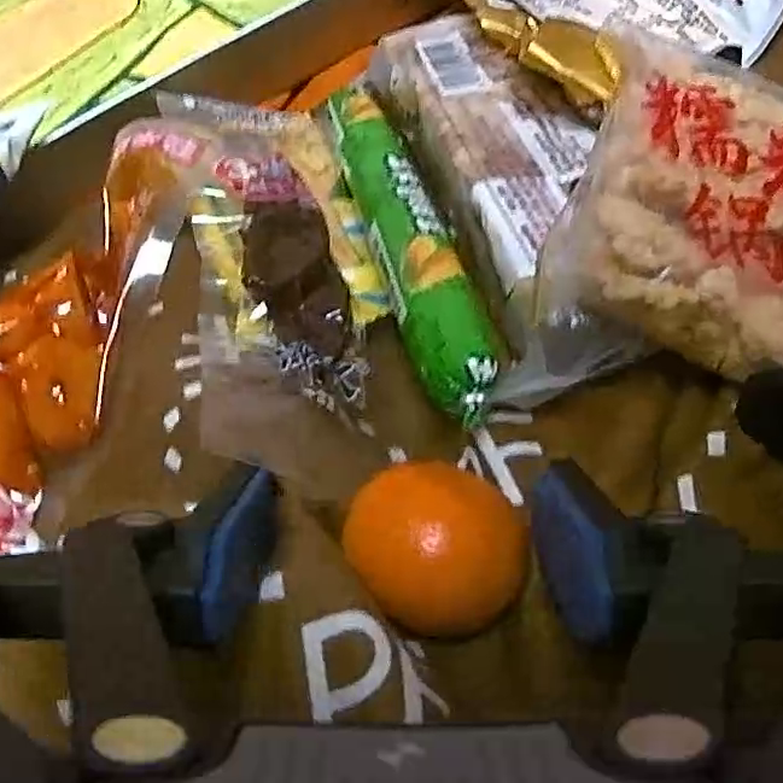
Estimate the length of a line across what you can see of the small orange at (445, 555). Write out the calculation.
True span ≈ 3.3 cm
Edge pixels: (369, 479), (502, 612)
Apparent span = √((502 - 369)² + (612 - 479)²) = 188 px
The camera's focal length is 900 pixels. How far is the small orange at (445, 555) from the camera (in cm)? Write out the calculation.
Depth = focal length × true span / apparent span = 900 × 3.3 / 188 = 15.8 cm
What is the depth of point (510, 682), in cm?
14.0
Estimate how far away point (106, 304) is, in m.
0.206
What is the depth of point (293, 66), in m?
0.306
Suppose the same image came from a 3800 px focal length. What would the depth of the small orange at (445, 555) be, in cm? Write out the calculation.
Depth = focal length × true span / apparent span = 3800 × 3.3 / 188 = 66.7 cm
